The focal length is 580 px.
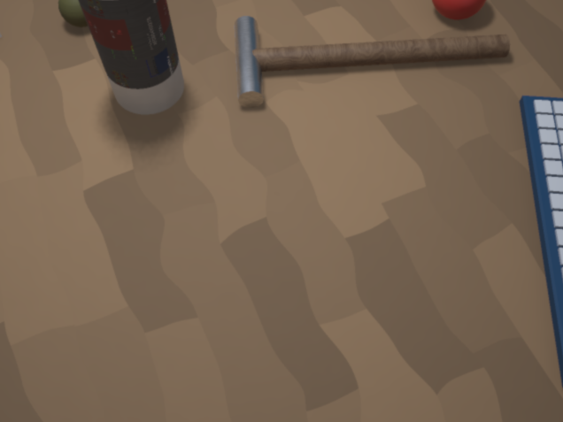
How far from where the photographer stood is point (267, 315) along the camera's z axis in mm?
503

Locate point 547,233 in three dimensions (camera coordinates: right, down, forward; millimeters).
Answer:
(243, 20, 526)

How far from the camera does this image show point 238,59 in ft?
2.039

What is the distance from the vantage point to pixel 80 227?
0.546 meters

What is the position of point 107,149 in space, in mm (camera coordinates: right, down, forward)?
(-178, -62, 590)

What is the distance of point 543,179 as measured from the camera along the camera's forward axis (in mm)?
555

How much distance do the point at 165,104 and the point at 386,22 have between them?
0.910 ft

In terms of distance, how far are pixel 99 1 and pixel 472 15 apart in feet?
1.363

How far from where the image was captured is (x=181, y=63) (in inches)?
25.50

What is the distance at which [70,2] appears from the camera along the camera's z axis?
2.094ft

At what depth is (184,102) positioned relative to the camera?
0.620m

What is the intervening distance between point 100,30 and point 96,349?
0.919 ft

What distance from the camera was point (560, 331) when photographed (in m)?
0.482

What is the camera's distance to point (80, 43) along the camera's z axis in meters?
0.663

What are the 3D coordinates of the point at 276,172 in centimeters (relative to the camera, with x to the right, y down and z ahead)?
(-0.5, -3.9, 57.6)
